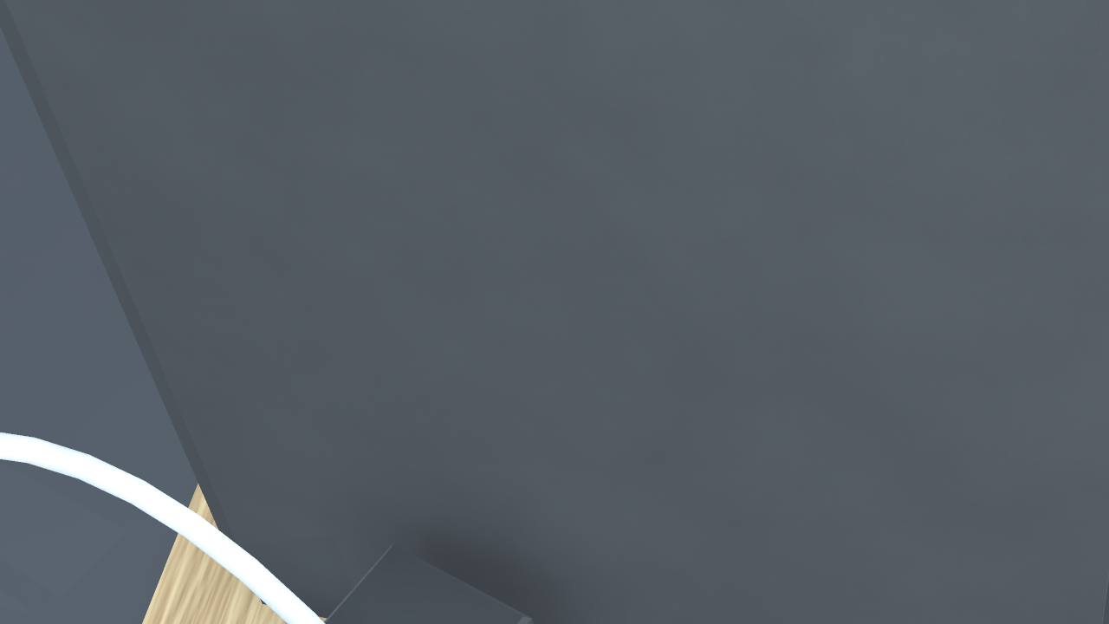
<question>camera to the spot at pixel (720, 601) distance pls
(in inches)</question>
<answer>The depth is 24.8 in.</answer>
<question>How far is the spot at pixel (271, 555) from me, looking through this camera, in inches?</question>
<answer>That's 27.9 in.</answer>
<question>Judging by depth only, is the spot at pixel (389, 555) nearer to the viewer than the spot at pixel (906, 165)? Reply YES or NO.</question>
<answer>NO</answer>
<question>Depth estimate for the spot at pixel (136, 70), please. (in inches)</question>
<answer>20.9 in from the camera.</answer>
<question>what is distance of the spot at pixel (424, 482) to the camera
(in inches)</question>
<answer>Approximately 25.1 in.</answer>
<question>distance camera the spot at pixel (344, 55)
(in inches)</question>
<answer>About 19.6 in from the camera.</answer>
<question>How far would I have to move to get from the spot at pixel (344, 55) to the spot at pixel (136, 70) in a straight line, in inches?</question>
<answer>I get 2.8 in.</answer>
